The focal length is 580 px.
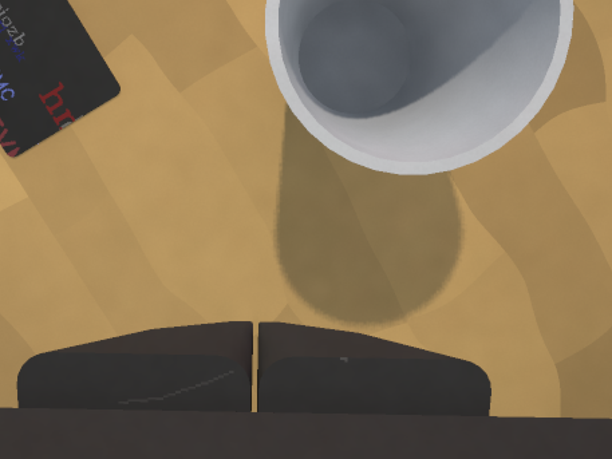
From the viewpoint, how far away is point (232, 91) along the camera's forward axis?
0.741ft

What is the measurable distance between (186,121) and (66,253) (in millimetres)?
75

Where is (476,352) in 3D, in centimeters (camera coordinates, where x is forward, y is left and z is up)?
(25.7, -7.2, -5.2)

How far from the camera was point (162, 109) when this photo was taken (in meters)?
0.23

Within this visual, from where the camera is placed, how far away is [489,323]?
0.836 feet

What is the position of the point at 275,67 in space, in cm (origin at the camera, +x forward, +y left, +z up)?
(13.2, 0.7, 3.8)

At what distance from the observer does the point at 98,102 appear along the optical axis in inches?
8.73

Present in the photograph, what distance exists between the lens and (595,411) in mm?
267

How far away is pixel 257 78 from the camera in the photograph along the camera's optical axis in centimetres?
22.6

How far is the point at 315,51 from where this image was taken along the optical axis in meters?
0.22

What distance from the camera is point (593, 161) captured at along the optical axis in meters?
0.24

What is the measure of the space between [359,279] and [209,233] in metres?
0.07
